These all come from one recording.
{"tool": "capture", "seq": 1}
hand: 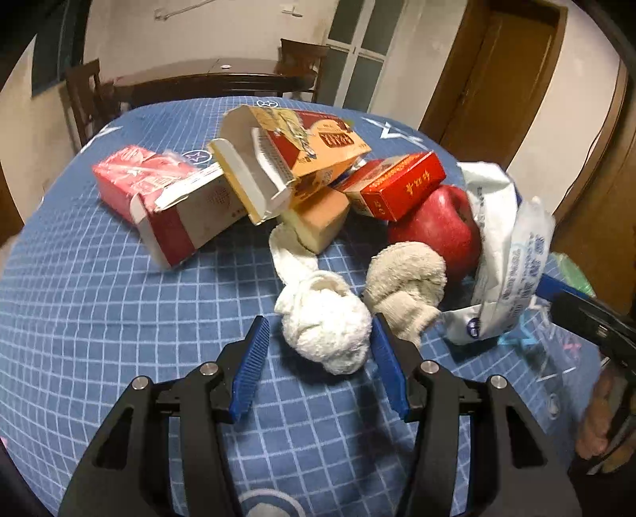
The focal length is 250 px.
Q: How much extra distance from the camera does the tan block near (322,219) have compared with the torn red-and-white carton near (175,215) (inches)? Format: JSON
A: {"estimate_in": 1.1}
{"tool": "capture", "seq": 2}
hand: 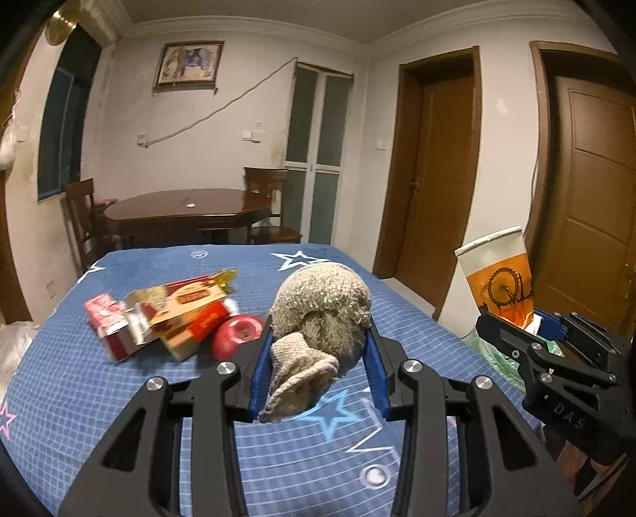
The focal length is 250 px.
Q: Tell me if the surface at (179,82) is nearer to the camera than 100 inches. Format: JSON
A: {"estimate": true}
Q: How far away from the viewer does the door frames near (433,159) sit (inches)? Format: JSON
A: {"estimate_in": 73.1}
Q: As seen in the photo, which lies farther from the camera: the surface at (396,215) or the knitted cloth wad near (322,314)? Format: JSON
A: {"estimate": "surface at (396,215)"}
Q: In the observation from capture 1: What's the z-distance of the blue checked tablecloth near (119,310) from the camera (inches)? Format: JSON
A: {"estimate_in": 4.2}
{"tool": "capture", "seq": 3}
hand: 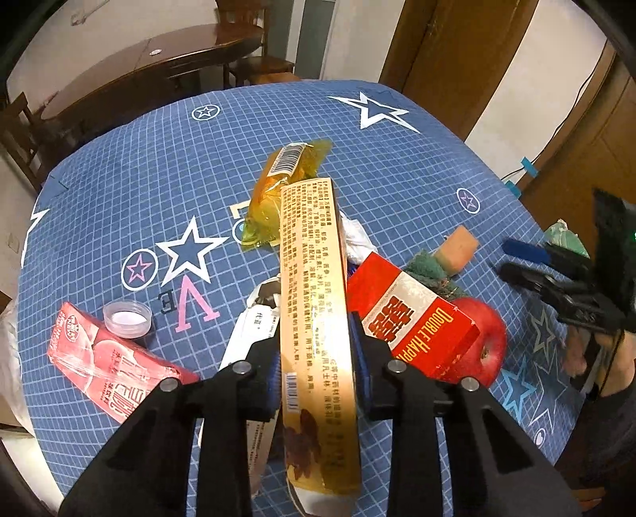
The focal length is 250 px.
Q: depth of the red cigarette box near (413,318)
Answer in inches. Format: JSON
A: {"estimate_in": 4.6}
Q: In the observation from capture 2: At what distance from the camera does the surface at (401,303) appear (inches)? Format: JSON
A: {"estimate_in": 18.6}
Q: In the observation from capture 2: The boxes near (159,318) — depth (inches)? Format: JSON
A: {"estimate_in": 9.6}
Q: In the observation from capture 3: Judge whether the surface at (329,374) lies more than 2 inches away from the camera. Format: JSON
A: {"estimate": true}
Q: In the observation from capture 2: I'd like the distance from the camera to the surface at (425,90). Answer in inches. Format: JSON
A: {"estimate_in": 68.9}
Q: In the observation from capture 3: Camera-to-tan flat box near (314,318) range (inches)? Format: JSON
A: {"estimate_in": 3.6}
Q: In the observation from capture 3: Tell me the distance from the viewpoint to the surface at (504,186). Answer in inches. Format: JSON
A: {"estimate_in": 12.3}
